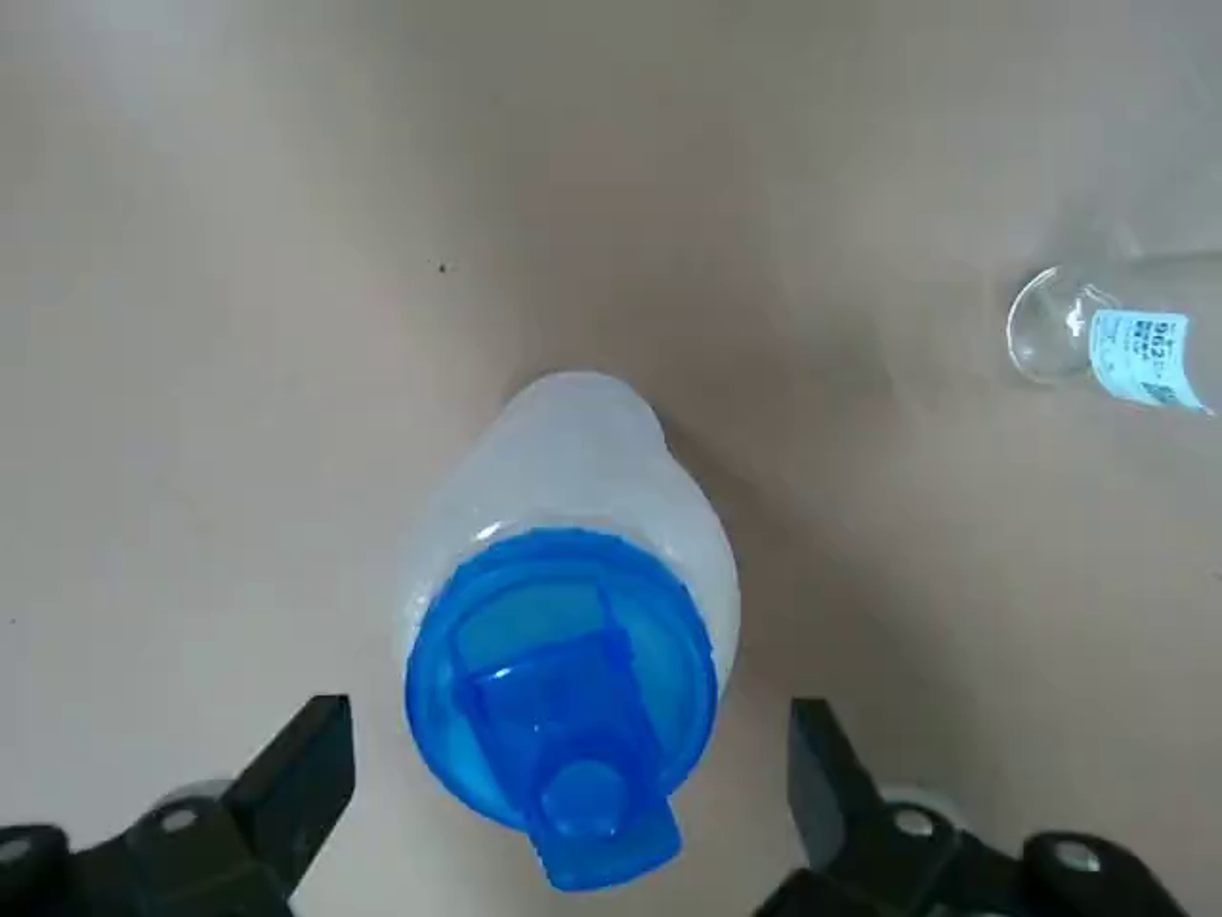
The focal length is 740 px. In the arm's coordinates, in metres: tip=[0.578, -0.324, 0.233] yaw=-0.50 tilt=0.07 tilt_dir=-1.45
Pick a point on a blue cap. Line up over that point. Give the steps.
Blue cap: at (558, 694)
Where the gripper would land: (575, 709)
Offset right in the image ≈ -0.002 m
Offset up in the image ≈ 0.014 m
Image right, in the arm's axes = (cos(yaw), sin(yaw)) = (cos(-0.50), sin(-0.50)) = (0.878, -0.479)
Image up, in the arm's axes = (-sin(yaw), cos(yaw)) = (0.479, 0.878)
Move = offset right × image right + offset up × image up = -0.002 × (0.878, -0.479) + 0.014 × (0.479, 0.878) = (0.005, 0.013) m
Goal = tip + move = (0.578, -0.324) + (0.005, 0.013) = (0.583, -0.311) m
Length of the move = √(0.005² + 0.013²) = 0.014 m
Lined up before the move (within 0.02 m)? 0.014 < 0.02, so yes
